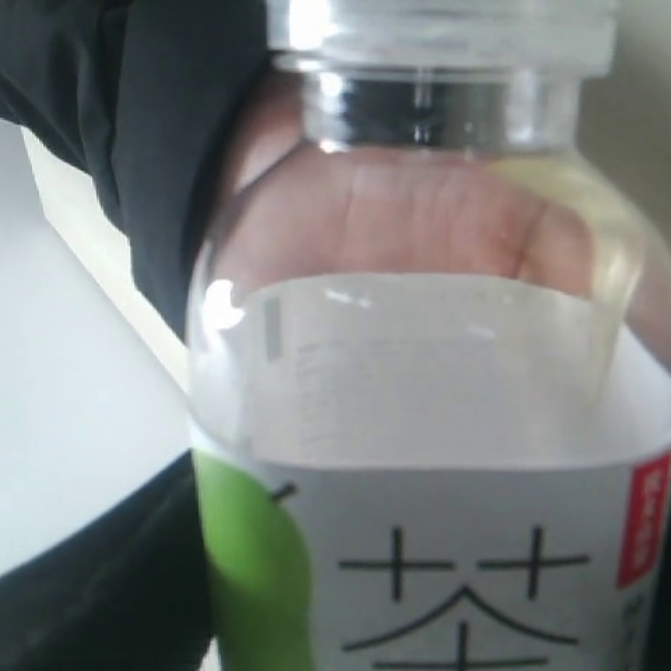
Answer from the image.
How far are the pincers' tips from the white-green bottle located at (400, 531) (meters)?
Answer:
0.042
